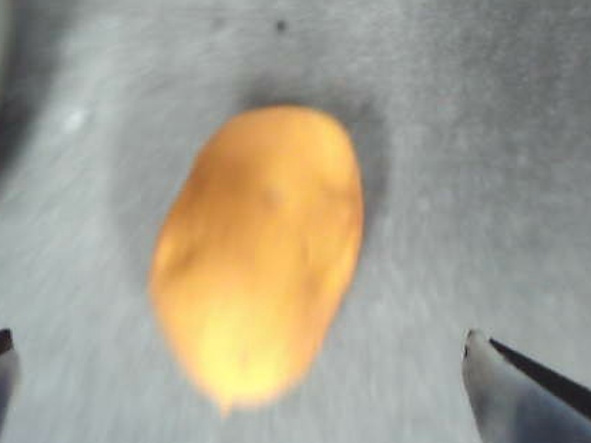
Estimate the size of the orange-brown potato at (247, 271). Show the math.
True span ≈ 9.3 cm
Opposite edges: (196, 383), (321, 113)
Apparent span = √((321 − 196)² + (383 − 113)²) = 298 px
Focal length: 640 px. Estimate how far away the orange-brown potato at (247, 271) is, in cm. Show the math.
Distance from the camera = focal length × true span ÷ apparent span = 640 × 9.3 ÷ 298 = 20.0 cm
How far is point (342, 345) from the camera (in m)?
0.235
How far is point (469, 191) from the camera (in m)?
0.232
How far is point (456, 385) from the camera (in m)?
0.228
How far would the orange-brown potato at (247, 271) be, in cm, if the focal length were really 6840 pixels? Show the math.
Distance from the camera = focal length × true span ÷ apparent span = 6840 × 9.3 ÷ 298 = 213.5 cm
